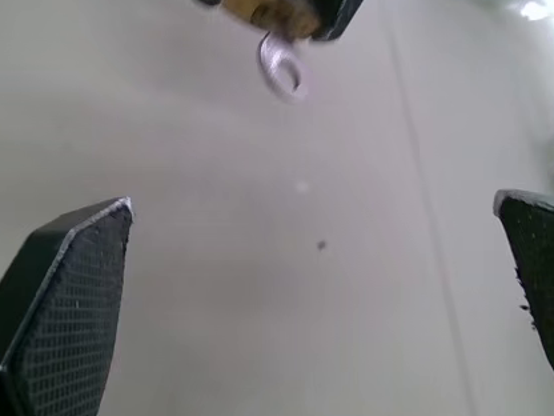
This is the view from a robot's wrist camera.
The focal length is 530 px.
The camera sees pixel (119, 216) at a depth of 94 mm.
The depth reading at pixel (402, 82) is 331 mm.
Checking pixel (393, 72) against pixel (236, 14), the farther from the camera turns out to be pixel (393, 72).
